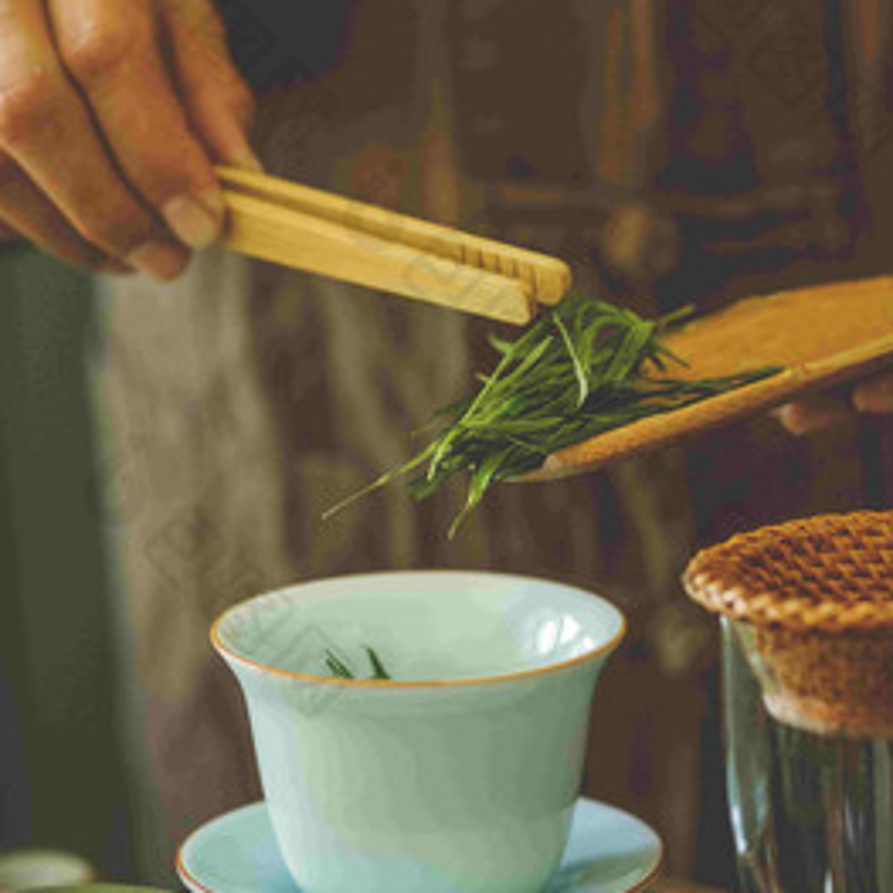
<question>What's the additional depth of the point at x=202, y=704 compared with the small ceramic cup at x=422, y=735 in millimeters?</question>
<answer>425 mm</answer>
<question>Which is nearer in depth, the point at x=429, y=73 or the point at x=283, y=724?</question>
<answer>the point at x=283, y=724</answer>
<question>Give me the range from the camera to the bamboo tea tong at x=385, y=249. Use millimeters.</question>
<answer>812 mm</answer>
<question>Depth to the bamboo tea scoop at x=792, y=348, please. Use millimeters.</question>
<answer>842 mm</answer>
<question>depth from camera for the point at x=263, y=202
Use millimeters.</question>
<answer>867 mm</answer>
